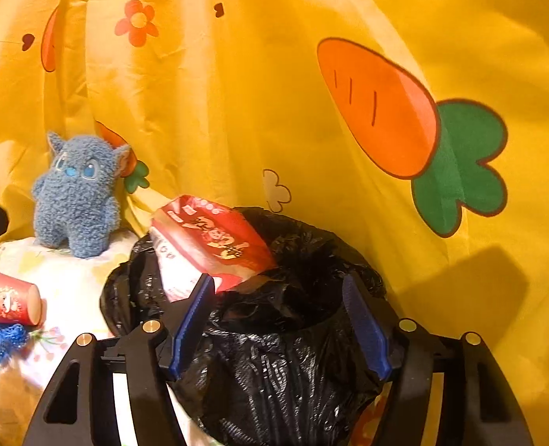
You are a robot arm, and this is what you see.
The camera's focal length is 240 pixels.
Hey, which is nearer the camera, the point at 289,383 or the point at 472,157? The point at 472,157.
From where this photo was taken, how far away is the crinkled black plastic trash bag near 279,375? Around 0.145 m.
Estimate, in the real 3D scene, the distance from the point at 289,383 to the crinkled black plastic trash bag near 279,375. Around 0.009 m.
